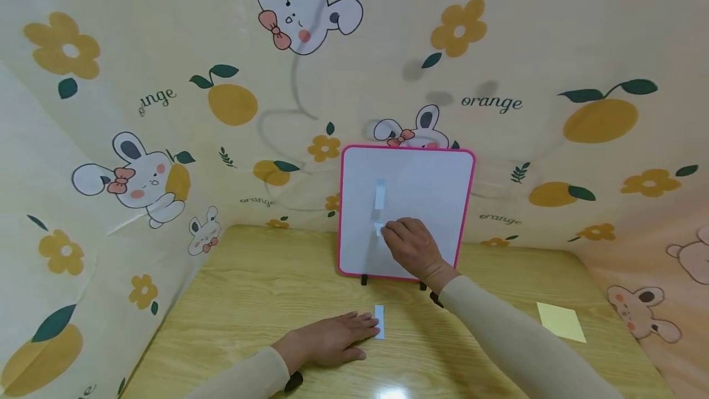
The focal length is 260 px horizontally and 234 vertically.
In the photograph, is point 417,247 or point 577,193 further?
point 577,193

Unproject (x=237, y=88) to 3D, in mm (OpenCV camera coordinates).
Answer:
(-184, -204, 438)

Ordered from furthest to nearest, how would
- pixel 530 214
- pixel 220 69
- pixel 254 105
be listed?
1. pixel 530 214
2. pixel 254 105
3. pixel 220 69

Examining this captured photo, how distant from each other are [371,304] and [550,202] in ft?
1.546

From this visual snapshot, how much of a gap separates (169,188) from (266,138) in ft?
0.744

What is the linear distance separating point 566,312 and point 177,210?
886 millimetres

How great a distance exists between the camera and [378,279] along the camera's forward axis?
0.650 metres

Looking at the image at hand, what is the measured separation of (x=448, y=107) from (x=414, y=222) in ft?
0.783

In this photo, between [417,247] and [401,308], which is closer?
[417,247]

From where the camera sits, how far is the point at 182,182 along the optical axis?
573 mm

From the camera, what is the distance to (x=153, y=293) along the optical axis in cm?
54.3

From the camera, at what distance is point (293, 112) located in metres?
0.487

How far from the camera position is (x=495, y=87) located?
1.422ft

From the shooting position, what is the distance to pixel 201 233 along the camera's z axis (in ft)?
2.291

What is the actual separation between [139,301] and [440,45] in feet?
2.355

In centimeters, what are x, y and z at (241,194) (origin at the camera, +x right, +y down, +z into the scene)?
(-27.7, -1.5, 68.5)

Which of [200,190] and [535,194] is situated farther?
[200,190]

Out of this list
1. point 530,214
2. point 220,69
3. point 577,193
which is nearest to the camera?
point 220,69

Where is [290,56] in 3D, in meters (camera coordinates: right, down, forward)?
(-0.090, -0.246, 0.412)

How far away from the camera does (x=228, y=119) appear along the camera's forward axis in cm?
48.5

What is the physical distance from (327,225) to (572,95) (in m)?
0.610

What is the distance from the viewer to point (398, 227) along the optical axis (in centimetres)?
49.1

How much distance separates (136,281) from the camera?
1.654 feet
